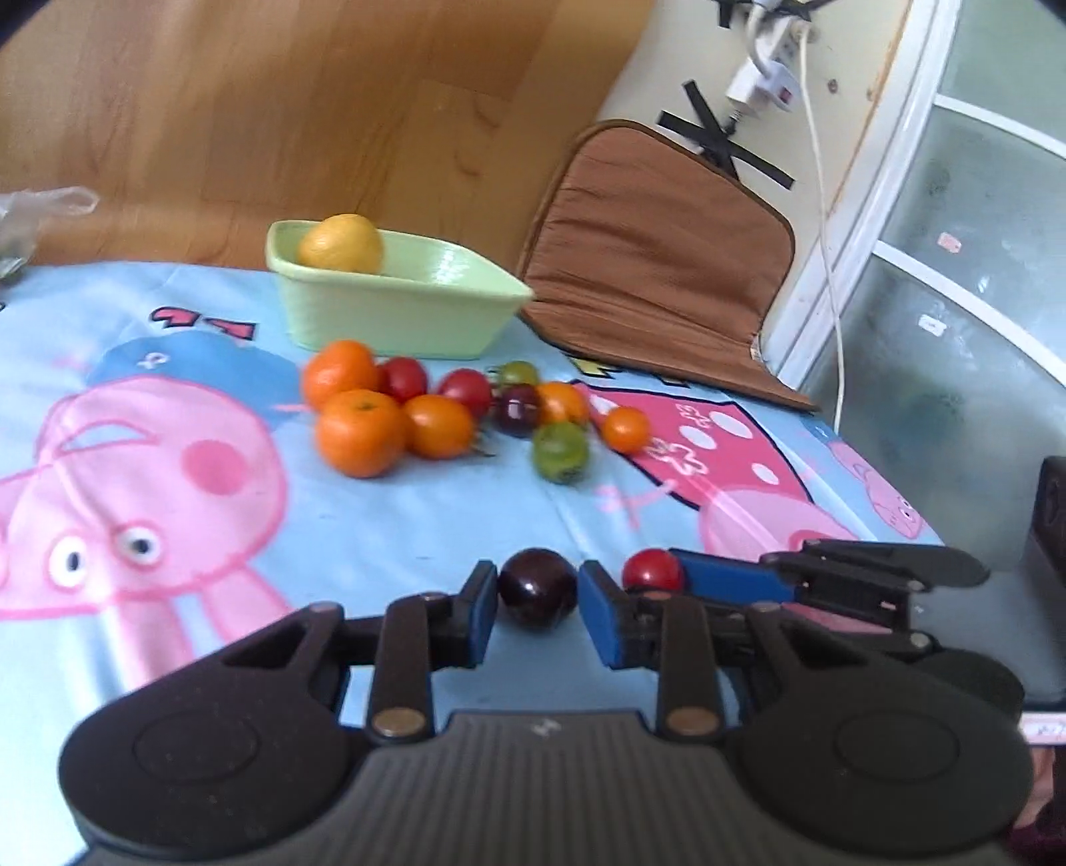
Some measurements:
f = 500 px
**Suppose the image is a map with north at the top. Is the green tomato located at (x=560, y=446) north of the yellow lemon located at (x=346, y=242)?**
No

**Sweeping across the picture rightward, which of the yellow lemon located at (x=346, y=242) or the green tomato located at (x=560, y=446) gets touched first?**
The yellow lemon

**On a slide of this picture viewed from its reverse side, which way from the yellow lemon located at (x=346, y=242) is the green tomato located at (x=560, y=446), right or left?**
Left

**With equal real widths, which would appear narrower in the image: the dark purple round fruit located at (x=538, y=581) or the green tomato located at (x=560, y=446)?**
The green tomato

